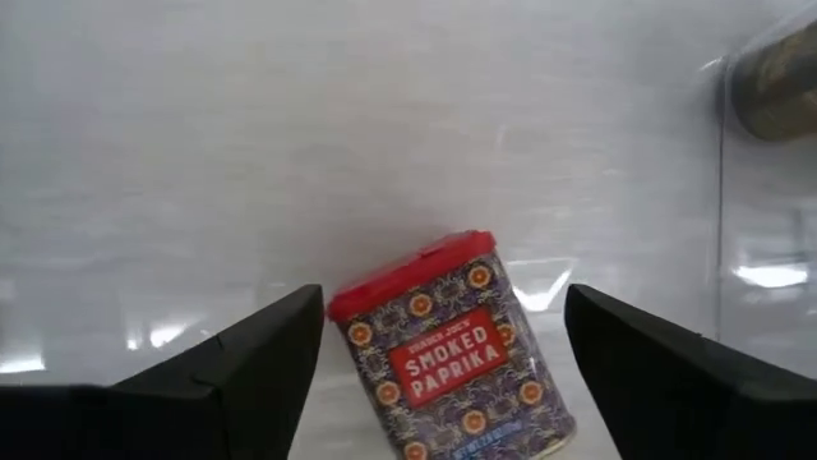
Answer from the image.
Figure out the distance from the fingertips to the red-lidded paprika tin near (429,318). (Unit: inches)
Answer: 1.2 in
